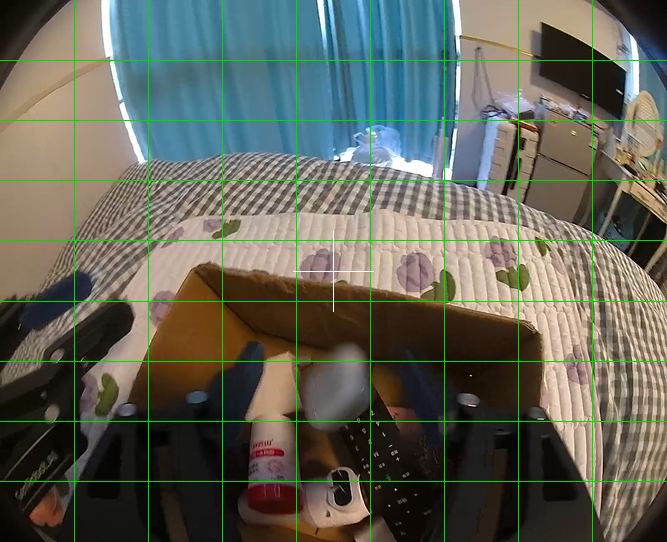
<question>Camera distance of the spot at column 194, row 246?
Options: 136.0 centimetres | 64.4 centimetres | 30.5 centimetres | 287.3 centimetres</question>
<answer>30.5 centimetres</answer>
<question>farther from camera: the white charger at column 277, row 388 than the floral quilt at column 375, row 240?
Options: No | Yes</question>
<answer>No</answer>
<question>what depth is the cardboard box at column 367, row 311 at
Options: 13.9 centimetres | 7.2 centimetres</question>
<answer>13.9 centimetres</answer>
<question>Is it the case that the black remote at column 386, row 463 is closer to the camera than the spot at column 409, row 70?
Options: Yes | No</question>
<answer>Yes</answer>
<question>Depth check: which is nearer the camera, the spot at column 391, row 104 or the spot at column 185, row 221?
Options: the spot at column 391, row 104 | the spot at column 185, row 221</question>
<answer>the spot at column 185, row 221</answer>
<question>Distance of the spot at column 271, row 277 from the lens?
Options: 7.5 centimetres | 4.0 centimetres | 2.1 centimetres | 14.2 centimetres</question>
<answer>14.2 centimetres</answer>
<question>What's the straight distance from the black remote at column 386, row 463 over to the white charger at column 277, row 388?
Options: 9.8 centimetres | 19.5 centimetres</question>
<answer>9.8 centimetres</answer>
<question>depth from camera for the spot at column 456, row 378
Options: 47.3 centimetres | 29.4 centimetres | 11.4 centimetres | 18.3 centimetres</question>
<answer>18.3 centimetres</answer>
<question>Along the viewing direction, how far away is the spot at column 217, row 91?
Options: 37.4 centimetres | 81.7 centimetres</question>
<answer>81.7 centimetres</answer>
